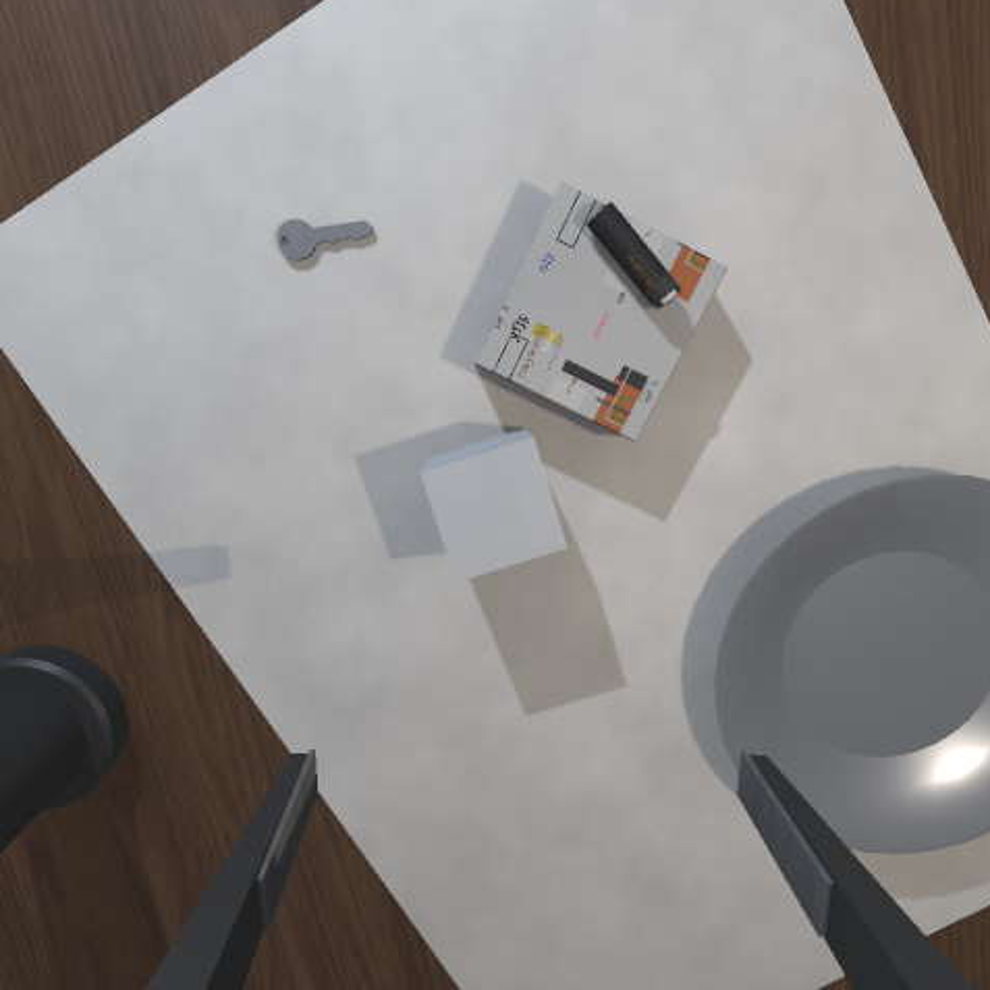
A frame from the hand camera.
Using the gripper's own axes, the move from the fingertips to the battery is 6 cm to the right, 13 cm up and 18 cm forward.
The up/down move of the end effector in its own frame that lines it up with the box at (594, 320) is 10 cm up.
With the gripper as reference, the box at (594, 320) sits to the right.
